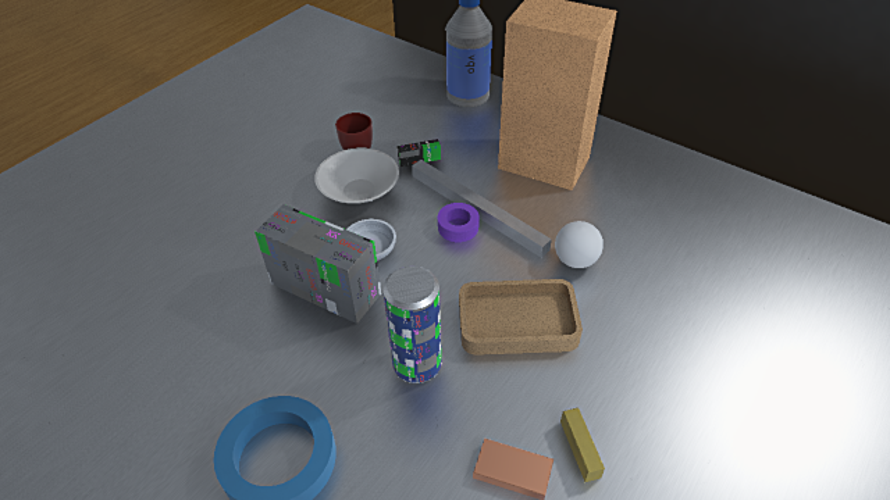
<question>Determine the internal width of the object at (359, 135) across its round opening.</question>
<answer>roughly 47 mm</answer>
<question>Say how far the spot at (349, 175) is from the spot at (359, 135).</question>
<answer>roughly 58 mm</answer>
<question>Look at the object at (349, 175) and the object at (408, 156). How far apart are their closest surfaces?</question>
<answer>roughly 18 mm</answer>
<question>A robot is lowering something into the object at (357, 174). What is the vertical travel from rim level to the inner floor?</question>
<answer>roughly 27 mm</answer>
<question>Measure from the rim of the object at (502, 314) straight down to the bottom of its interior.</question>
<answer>roughly 17 mm</answer>
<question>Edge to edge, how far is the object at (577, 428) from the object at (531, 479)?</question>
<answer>roughly 23 mm</answer>
